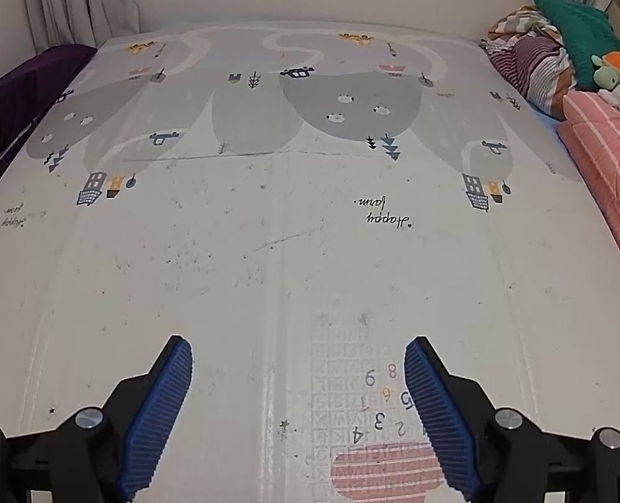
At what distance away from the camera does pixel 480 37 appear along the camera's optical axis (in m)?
1.288

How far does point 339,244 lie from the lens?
0.653 m

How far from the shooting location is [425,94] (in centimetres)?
98.1

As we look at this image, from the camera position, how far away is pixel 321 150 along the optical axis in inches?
31.21

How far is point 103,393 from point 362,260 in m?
0.465

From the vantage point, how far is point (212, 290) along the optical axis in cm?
59.2

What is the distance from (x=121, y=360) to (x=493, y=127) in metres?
1.000

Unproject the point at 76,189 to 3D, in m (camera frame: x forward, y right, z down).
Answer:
(0.711, -0.503, -0.133)

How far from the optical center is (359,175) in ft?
2.469

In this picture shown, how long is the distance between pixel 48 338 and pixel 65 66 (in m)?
1.020

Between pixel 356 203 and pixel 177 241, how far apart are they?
331mm

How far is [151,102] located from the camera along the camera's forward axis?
911 mm

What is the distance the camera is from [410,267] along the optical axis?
63.3 cm

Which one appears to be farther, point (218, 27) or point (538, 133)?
point (218, 27)

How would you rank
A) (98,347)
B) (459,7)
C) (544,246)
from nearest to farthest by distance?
(98,347)
(544,246)
(459,7)

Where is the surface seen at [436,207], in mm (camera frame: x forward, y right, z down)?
(711, 244, -84)

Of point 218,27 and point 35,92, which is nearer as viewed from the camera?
point 35,92
